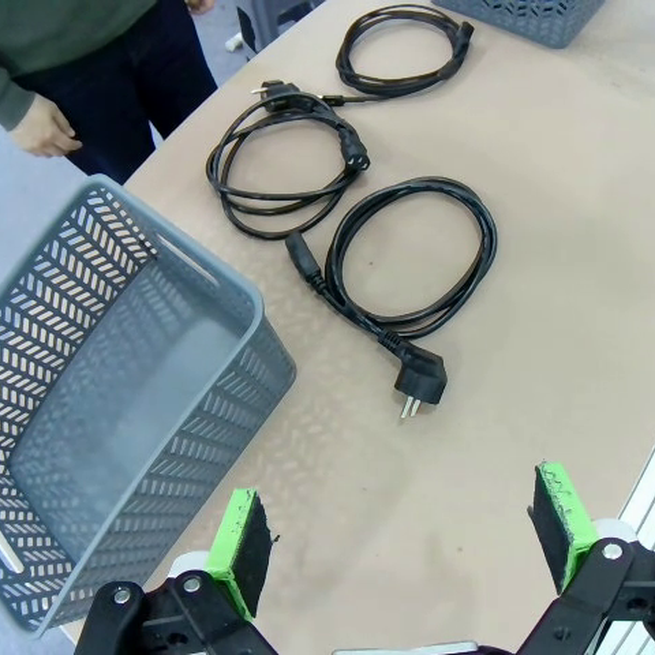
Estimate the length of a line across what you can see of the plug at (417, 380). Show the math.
Real size: about 3.7 cm
Opposite edges: (396, 380), (446, 380)
Size in pixels = 446 - 396 = 50 px
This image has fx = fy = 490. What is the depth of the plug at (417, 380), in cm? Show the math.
Distance from the camera = focal length * real size / size in pixels = 490 * 3.7 / 50 = 36.3 cm
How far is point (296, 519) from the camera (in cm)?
36.1
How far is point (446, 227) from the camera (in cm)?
43.7
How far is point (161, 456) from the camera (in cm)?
26.0
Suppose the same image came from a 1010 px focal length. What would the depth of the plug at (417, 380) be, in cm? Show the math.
Distance from the camera = focal length * real size / size in pixels = 1010 * 3.7 / 50 = 74.7 cm
